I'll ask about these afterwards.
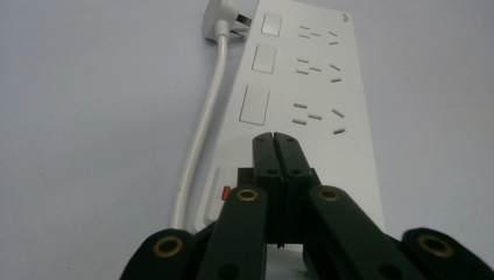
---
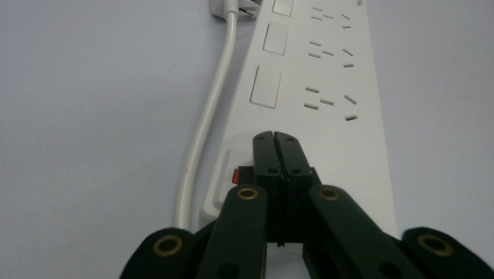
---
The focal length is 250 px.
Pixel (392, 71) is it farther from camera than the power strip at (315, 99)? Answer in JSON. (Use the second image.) {"result": true}
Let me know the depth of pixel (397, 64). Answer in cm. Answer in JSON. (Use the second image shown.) {"result_cm": 21.7}
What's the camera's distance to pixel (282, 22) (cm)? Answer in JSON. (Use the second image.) {"result_cm": 17.6}
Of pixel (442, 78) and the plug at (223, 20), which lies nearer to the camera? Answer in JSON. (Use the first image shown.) {"result": "plug at (223, 20)"}
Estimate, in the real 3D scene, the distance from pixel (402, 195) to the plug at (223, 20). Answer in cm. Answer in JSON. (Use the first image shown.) {"result_cm": 17.5}
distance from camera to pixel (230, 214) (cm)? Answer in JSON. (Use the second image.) {"result_cm": 6.3}
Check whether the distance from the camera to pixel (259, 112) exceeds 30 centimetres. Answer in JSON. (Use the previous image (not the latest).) {"result": false}
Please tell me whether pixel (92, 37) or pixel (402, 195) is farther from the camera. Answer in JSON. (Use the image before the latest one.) {"result": "pixel (92, 37)"}
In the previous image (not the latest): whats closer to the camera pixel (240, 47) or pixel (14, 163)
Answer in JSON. {"result": "pixel (14, 163)"}
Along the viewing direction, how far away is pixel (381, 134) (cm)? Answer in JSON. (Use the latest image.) {"result_cm": 13.7}
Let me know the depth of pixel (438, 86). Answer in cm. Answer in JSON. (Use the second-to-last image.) {"result_cm": 22.2}
